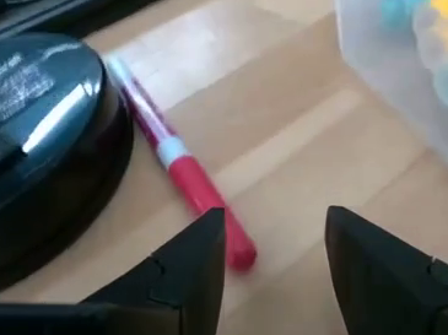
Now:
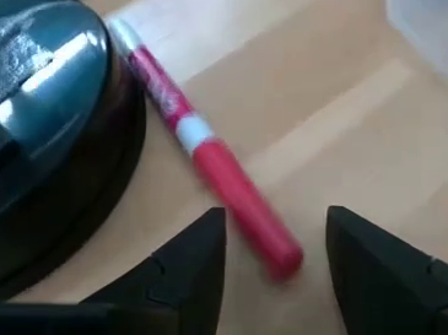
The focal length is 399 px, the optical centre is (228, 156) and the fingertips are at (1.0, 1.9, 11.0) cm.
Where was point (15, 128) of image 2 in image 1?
[20, 139]
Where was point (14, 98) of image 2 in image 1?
[20, 117]
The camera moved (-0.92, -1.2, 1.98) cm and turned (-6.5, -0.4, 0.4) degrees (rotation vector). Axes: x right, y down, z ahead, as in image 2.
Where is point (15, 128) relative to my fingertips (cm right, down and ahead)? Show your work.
In image 1: (20, 139)
Lens distortion: small
Corrected for the turn = (20, 139) rotated by (6.5, 0.4, -0.4) degrees = (21, 95)
Disparity in y = 95 - 128 = -33 px
Pixels from centre = 95 - 156 = -61 px
Depth = (focal length * move down - pixels from centre * move ahead) / disparity = (399 * (-1.2) - (-61) * 1.98) / (-33) = (-478.8 - (-120.78)) / (-33) = -358.02 / (-33) = 10.8 cm
Right of the camera = (x - centre x) * depth / focal length = (15 - 228) * 10.8 / 399 = -5.8 cm
Down from the camera = (y - centre y) * depth / focal length = (128 - 156) * 10.8 / 399 = -0.8 cm
From the fingertips = (right, down, depth) - fingertips = (-5.8, -0.8, 10.8) - (1.0, 1.9, 11.0) = (-6.8, -2.7, -0.2) cm
If I closed now, would that point be between the fingertips? no
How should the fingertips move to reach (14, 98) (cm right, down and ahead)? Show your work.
In image 1: (20, 117)
Lens distortion: small
Corrected for the turn = (20, 117) rotated by (6.5, 0.4, -0.4) degrees = (19, 72)
Disparity in y = 72 - 98 = -26 px
Pixels from centre = 72 - 156 = -84 px
Depth = (focal length * move down - pixels from centre * move ahead) / disparity = (399 * (-1.2) - (-84) * 1.98) / (-26) = (-478.8 - (-166.32)) / (-26) = -312.48 / (-26) = 12.0 cm
Right of the camera = (x - centre x) * depth / focal length = (14 - 228) * 12.0 / 399 = -6.4 cm
Down from the camera = (y - centre y) * depth / focal length = (98 - 156) * 12.0 / 399 = -1.7 cm
From the fingertips = (right, down, depth) - fingertips = (-6.4, -1.7, 12.0) - (1.0, 1.9, 11.0) = (-7.4, -3.6, 1.0) cm
If I closed now, would that point be between the fingertips? no
